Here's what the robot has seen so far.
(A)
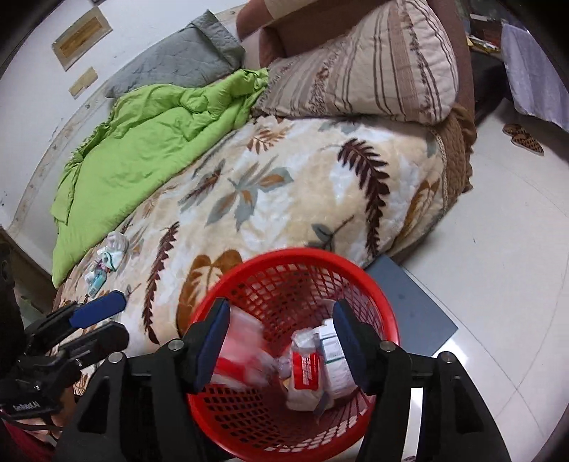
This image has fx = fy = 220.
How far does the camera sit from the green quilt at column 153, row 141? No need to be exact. I'd say 0.66m.
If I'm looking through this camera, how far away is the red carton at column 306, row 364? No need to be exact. It's 0.24m away.
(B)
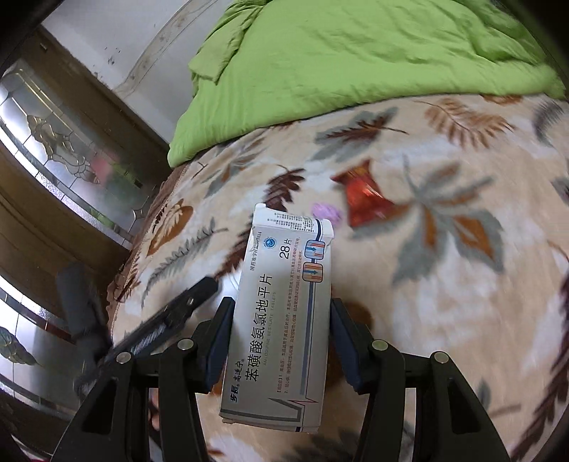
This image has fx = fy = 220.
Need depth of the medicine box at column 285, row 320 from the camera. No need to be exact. Around 0.11m.
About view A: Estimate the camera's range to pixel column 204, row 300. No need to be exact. Depth: 0.23m.
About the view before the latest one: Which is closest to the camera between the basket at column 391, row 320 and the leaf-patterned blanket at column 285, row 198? Closer: the basket
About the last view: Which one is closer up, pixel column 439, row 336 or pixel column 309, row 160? Pixel column 439, row 336 is in front.
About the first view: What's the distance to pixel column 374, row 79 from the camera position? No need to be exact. That's 0.26m.
